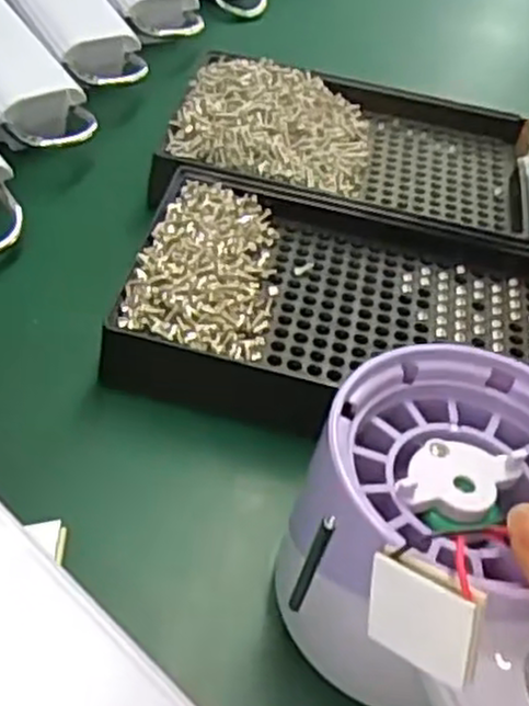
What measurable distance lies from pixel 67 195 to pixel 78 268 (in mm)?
37

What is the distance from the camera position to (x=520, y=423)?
0.191 meters

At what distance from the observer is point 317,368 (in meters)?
0.243

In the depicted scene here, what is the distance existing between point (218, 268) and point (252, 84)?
0.110 m

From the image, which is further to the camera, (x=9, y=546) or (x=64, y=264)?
(x=64, y=264)

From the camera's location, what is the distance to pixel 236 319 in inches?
9.54

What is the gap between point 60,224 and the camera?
11.14 inches

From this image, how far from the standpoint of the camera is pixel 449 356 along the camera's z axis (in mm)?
190

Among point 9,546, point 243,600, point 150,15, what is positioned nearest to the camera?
point 9,546

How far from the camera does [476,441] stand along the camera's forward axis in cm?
18.6

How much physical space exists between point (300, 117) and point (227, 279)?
10.3 cm

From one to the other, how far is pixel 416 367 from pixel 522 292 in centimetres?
11.2

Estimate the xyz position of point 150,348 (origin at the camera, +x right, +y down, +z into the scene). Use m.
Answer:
(-0.032, -0.001, 0.225)

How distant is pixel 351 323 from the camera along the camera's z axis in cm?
25.8

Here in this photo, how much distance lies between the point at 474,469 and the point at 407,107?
221 mm

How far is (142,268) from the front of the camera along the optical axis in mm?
241

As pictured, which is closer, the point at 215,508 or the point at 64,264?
the point at 215,508

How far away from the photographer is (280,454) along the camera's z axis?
23.9cm

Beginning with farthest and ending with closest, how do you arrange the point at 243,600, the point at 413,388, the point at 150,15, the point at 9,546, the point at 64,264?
the point at 150,15, the point at 64,264, the point at 243,600, the point at 413,388, the point at 9,546

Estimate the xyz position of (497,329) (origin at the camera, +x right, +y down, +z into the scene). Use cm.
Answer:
(7.3, -0.7, 26.9)

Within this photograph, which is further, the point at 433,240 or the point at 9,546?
the point at 433,240

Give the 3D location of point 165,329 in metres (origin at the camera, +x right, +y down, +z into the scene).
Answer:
(-0.028, -0.007, 0.229)

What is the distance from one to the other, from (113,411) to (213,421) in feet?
0.098
